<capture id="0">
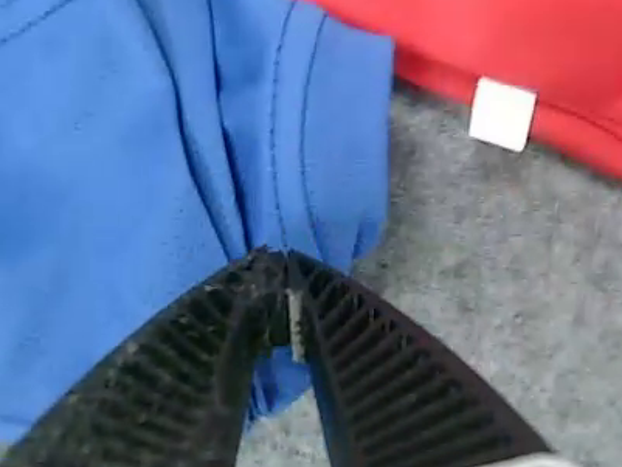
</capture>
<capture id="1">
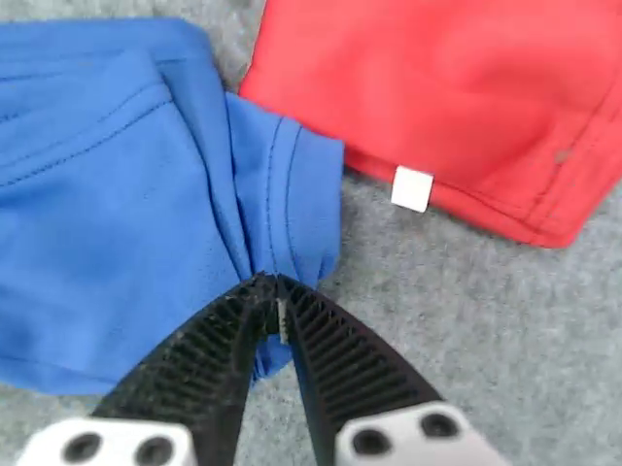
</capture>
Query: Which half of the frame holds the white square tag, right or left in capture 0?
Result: Right.
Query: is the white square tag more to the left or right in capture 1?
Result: Right.
